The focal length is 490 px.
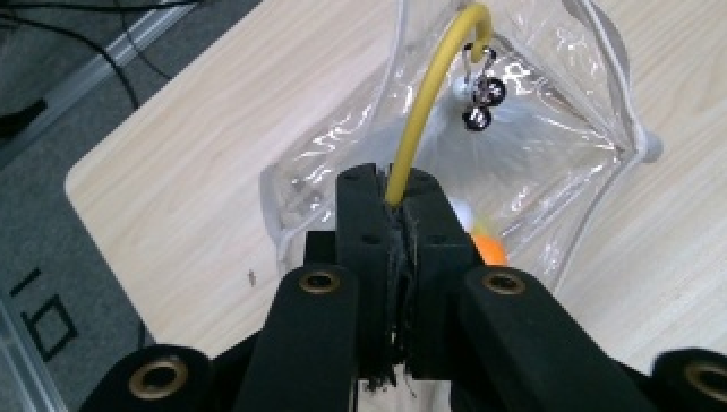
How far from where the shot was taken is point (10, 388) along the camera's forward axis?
117.8 cm

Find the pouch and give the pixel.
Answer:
(560, 123)

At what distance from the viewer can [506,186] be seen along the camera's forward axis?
0.44m

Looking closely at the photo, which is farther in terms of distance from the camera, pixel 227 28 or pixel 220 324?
pixel 227 28

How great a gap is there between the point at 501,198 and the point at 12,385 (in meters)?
1.31

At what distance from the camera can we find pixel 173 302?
469 millimetres

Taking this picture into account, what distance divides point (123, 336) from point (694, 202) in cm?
116.5

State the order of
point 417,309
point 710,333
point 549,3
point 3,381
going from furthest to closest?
1. point 3,381
2. point 549,3
3. point 710,333
4. point 417,309

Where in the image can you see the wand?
[433,89]

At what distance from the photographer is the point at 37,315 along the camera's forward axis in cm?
119.8

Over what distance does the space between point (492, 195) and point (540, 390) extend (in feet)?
1.30

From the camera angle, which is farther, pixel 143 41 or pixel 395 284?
pixel 143 41

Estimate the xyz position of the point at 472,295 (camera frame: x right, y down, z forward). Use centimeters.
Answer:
(1.6, 1.3, 7.5)

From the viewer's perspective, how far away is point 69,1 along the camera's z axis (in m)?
1.32

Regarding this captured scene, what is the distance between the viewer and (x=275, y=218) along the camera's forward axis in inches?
11.82

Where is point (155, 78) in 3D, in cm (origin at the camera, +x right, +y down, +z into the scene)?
(-54.5, -33.5, 124.3)

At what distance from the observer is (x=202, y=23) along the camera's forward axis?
48.93 inches

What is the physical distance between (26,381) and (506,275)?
4.742 feet

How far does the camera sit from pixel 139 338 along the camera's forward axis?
1.15 meters
